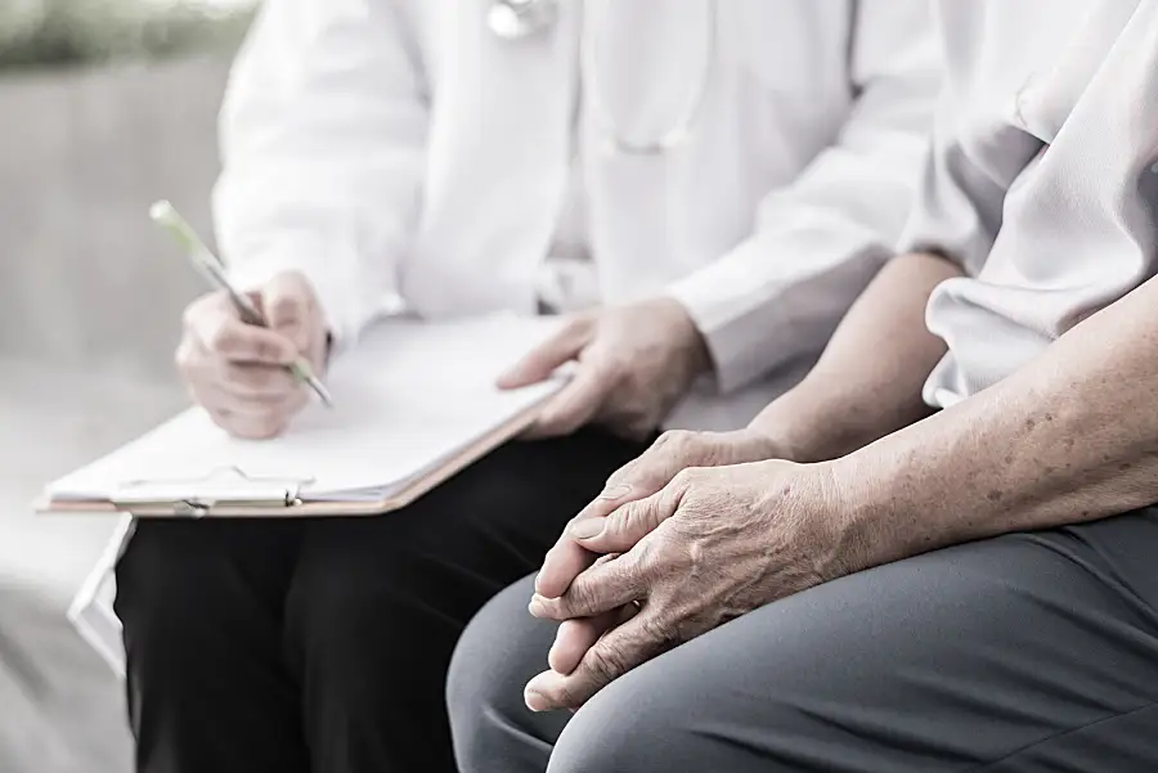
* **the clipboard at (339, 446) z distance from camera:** 1.24m.
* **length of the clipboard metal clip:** 0.10m.
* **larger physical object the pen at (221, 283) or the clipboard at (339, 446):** The clipboard.
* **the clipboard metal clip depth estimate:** 1.18m.
